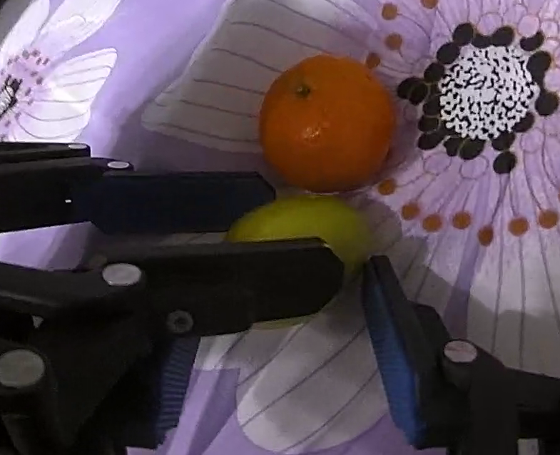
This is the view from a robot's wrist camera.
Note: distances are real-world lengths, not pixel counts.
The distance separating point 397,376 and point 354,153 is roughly 6 centimeters.
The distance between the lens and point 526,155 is 12 centimeters.
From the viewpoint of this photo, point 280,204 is 12 centimeters away.
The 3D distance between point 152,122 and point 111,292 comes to 10 centimeters.
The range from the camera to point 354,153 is 12 centimeters.
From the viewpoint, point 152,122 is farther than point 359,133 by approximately 3 centimeters.
